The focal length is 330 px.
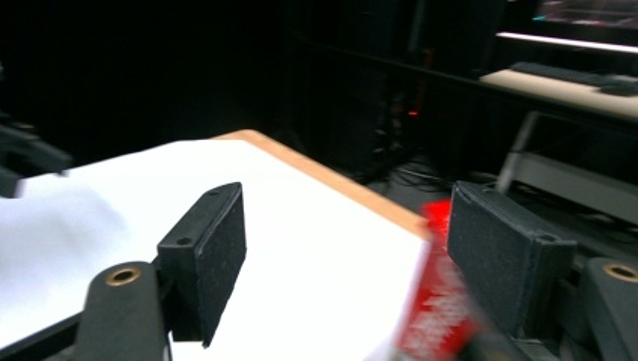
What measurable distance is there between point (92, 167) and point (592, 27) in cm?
191.6

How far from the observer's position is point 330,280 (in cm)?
38.6

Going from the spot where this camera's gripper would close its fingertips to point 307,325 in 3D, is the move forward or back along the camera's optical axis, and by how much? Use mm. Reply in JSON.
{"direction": "forward", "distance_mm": 219}

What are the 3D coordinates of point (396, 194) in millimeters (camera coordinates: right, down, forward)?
(406, 76, 1705)

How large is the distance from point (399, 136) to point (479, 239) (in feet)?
6.35

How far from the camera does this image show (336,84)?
170.4 centimetres

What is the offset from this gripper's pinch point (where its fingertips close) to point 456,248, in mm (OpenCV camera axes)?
(32, 14, -16)

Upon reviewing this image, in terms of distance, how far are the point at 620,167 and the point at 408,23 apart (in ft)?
4.00

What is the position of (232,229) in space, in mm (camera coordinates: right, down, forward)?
(-22, 13, 85)

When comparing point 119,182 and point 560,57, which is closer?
point 119,182

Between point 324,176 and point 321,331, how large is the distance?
314mm

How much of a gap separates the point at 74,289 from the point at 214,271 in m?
0.37

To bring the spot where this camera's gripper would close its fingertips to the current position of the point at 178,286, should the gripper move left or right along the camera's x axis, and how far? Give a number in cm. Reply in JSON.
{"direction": "left", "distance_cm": 3.8}

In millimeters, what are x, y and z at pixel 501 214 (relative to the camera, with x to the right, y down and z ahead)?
(44, 8, 78)

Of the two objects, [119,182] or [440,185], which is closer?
[119,182]

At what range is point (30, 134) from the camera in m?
0.33

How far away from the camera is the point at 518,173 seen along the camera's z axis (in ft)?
5.18

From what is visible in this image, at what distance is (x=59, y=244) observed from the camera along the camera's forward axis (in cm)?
39.5

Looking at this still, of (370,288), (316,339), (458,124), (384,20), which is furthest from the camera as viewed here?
(458,124)

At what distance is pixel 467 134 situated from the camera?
170.9cm

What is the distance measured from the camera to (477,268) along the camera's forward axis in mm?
86

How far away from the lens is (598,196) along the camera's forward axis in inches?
55.55

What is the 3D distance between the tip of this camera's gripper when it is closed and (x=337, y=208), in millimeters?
402

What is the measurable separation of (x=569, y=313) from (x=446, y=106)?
1853mm

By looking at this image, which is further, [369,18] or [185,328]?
[369,18]

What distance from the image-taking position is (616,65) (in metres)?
1.43

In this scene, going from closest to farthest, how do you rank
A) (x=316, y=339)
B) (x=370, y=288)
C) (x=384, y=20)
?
(x=316, y=339) → (x=370, y=288) → (x=384, y=20)
